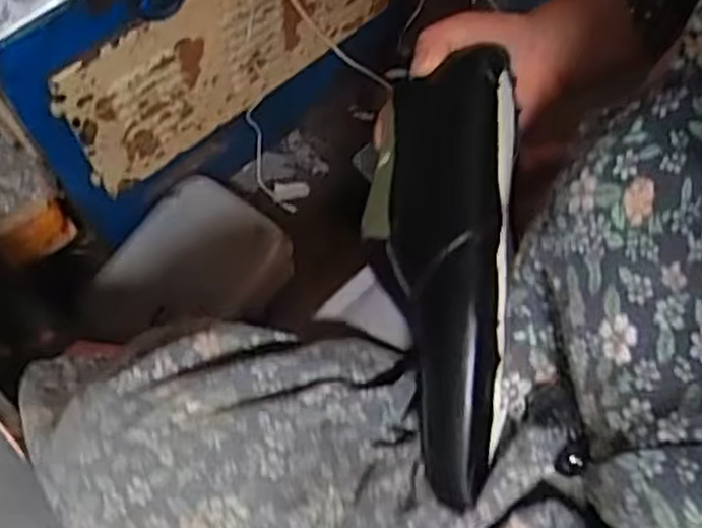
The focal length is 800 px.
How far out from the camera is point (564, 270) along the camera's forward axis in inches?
14.34

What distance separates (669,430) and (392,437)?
0.676 feet

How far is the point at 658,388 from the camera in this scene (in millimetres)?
308

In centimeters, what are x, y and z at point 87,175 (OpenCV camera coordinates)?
(-36.7, -12.4, 113.0)

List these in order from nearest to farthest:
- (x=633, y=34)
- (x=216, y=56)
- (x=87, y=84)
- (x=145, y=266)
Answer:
1. (x=633, y=34)
2. (x=87, y=84)
3. (x=216, y=56)
4. (x=145, y=266)

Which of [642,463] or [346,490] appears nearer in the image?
[642,463]

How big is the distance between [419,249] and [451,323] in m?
0.048

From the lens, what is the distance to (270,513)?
447 mm

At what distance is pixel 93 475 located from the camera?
45.9 centimetres

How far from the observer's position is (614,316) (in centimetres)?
33.1

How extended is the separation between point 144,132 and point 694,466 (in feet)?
3.231

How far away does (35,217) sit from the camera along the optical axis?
3.618ft

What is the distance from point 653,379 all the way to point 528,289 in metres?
0.121

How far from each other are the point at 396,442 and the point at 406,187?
152 mm

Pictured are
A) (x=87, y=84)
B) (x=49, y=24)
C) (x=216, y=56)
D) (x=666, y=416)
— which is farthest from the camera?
(x=216, y=56)

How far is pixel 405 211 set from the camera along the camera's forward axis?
481mm

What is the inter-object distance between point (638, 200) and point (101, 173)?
946 mm

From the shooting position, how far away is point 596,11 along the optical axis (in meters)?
0.518

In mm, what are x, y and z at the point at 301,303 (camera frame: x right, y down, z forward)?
(-87, 70, 1419)

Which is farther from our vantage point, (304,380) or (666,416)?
(304,380)

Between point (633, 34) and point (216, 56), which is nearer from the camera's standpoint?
point (633, 34)

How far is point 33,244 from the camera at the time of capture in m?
1.133

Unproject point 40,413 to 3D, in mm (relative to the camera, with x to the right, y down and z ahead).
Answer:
(-223, 107, 587)
